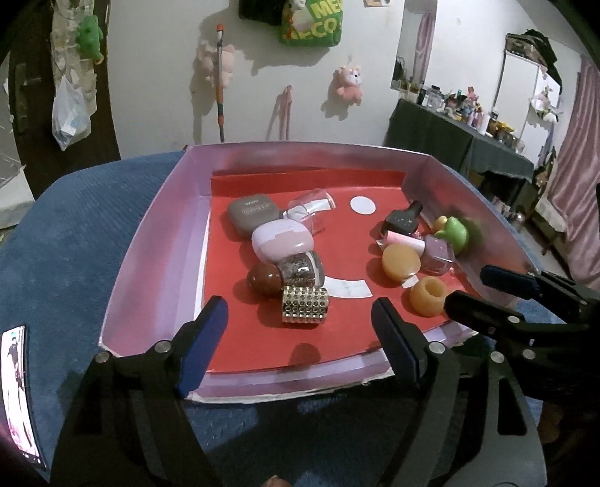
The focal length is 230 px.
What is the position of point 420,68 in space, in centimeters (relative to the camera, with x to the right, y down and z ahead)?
(87.8, -122.2, 114.2)

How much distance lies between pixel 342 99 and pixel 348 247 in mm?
1368

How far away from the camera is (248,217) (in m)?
0.215

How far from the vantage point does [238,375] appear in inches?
5.03

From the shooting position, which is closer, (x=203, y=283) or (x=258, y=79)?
(x=203, y=283)

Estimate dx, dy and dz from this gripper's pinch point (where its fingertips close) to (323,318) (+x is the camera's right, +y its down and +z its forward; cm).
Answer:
(1.7, 1.8, 1.9)

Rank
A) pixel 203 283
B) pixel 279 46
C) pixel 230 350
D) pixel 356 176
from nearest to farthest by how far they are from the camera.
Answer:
pixel 230 350, pixel 203 283, pixel 356 176, pixel 279 46

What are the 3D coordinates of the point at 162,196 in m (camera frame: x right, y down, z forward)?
(-0.106, -0.034, 0.158)

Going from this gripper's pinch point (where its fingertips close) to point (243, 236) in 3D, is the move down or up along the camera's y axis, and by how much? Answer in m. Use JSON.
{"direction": "up", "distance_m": 0.038}

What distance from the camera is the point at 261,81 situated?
41.91 inches

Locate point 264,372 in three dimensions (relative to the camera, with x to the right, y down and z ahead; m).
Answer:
(-0.022, 0.086, 0.132)

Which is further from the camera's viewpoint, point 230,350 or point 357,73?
point 357,73

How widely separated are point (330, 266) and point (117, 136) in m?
1.536

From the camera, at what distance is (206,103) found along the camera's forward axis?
1.070 metres

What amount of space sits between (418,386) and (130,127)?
158.0 cm

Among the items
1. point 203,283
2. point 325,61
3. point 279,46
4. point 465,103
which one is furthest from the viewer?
point 465,103

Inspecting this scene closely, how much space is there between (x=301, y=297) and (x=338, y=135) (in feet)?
4.898

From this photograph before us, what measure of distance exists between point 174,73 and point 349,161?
1.249 m

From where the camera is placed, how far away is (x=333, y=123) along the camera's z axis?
1350 mm

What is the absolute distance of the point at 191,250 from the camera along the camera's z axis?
0.666 ft

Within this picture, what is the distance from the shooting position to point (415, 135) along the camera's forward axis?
4.047 feet

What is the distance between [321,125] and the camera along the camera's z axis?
1.346 m

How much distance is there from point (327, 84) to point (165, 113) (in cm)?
97.3

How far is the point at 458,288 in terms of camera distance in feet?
0.629

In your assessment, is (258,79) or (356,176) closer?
(356,176)

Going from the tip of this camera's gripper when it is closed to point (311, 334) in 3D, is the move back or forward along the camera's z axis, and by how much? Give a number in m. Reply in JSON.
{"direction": "forward", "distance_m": 0.025}

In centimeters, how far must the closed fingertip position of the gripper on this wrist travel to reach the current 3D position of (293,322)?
4.1
